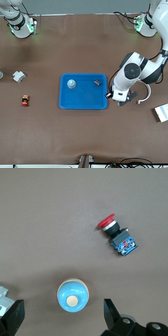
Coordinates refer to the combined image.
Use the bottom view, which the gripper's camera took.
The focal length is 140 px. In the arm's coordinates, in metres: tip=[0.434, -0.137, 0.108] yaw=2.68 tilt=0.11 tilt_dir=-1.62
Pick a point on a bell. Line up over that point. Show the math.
Bell: at (73, 294)
Going straight down, the gripper lands at: (68, 283)
Error right in the picture ≈ 0.009 m
Error up in the picture ≈ -0.018 m
Picture right, in the arm's axes = (cos(yaw), sin(yaw)) = (cos(2.68), sin(2.68)) = (-0.895, 0.445)
Picture up, in the arm's axes = (-sin(yaw), cos(yaw)) = (-0.445, -0.895)
Move = error right × picture right + error up × picture up = 0.009 × (-0.895, 0.445) + (-0.018) × (-0.445, -0.895) = (0.000, 0.020) m
Goal = tip + move = (0.434, -0.137) + (0.000, 0.020) = (0.434, -0.117) m
Distance to move = √(0.000² + 0.020²) = 0.02000 m
Lined up to begin with (within 0.02 m)? 0.02000 ≥ 0.02, so no
